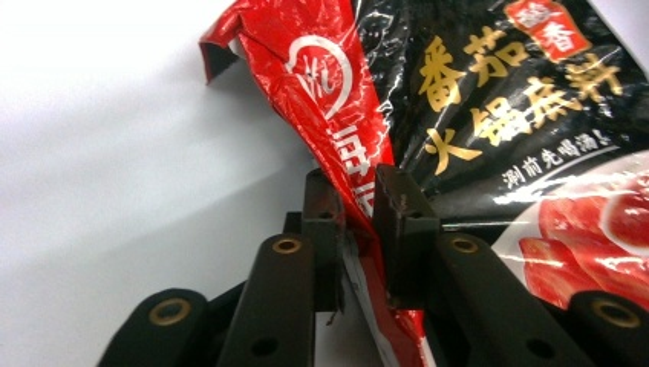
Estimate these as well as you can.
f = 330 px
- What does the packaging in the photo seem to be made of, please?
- Shiny, flexible plastic
- The point at (x=195, y=199) or the point at (x=441, y=297): which one is nearer the camera?
- The point at (x=441, y=297) is closest.
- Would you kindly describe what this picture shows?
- A black robotic gripper is pinching the red edge of a shiny red and black food packet with Chinese writing, against a plain white surface.
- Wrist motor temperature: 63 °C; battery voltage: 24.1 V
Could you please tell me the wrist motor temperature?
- 63 °C
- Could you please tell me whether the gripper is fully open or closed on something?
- Closed on something
